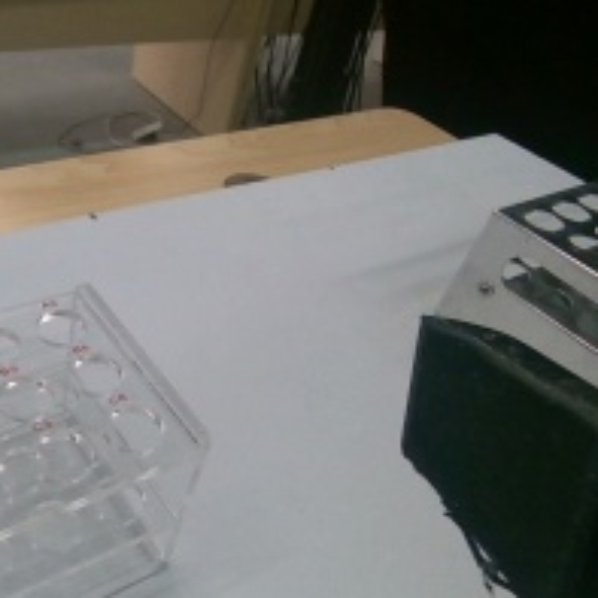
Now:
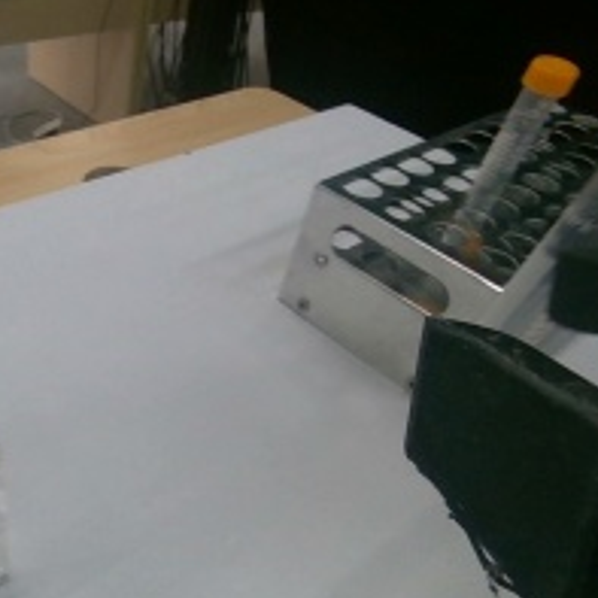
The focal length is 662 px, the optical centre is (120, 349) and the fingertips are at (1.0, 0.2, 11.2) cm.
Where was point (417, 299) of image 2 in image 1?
[592, 339]
